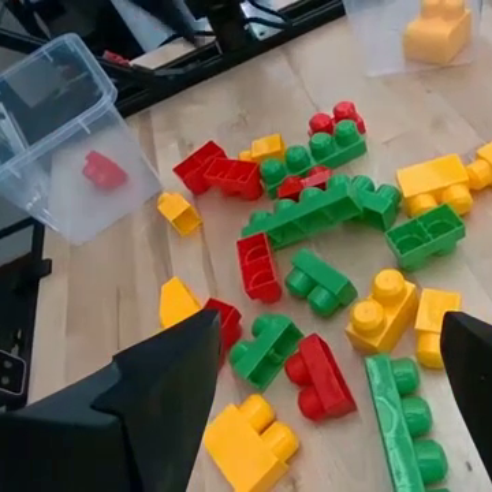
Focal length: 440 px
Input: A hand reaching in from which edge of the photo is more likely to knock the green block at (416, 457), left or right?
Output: right
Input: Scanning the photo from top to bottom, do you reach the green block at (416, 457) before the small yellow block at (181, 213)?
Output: no
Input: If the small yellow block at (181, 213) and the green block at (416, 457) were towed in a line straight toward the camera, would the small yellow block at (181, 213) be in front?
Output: no
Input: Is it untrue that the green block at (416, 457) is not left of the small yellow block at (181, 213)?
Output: no
